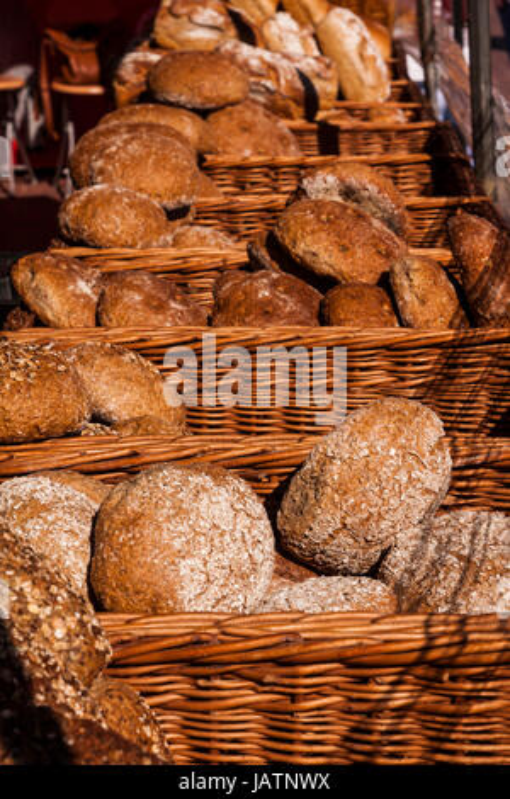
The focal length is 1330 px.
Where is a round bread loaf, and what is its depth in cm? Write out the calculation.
Pixel: (182, 543)
Endpoints: (94, 549), (272, 538)
Size in pixels = √((272 − 94)² + (549 − 538)²) = 178 px
Actual size ≈ 21.0 cm
Depth = focal length × actual size / size in pixels = 1330 × 21.0 / 178 = 156.9 cm
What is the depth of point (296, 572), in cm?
178.2
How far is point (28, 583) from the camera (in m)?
1.34
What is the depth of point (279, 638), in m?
1.40
